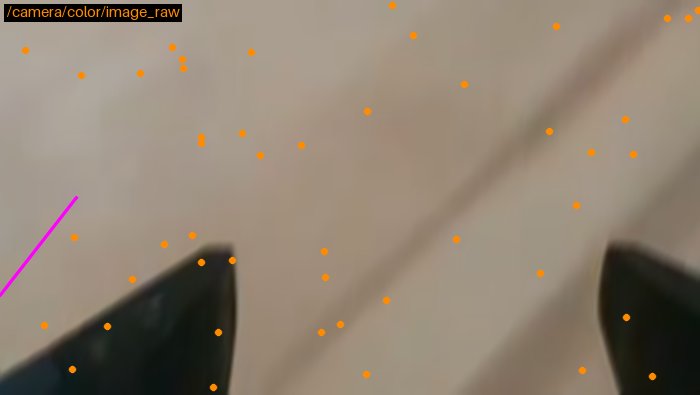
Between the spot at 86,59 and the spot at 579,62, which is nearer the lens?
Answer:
the spot at 86,59
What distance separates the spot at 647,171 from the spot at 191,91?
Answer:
approximately 15.1 centimetres
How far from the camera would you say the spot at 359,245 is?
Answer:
approximately 24.1 centimetres
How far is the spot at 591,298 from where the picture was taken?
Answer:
approximately 25.8 centimetres
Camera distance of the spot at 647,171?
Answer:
approximately 26.3 centimetres
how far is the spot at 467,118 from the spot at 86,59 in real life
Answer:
approximately 11.6 centimetres
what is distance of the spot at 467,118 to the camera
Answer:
approximately 25.0 centimetres
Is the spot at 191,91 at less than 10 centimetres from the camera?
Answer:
no
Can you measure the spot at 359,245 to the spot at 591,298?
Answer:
approximately 7.9 centimetres
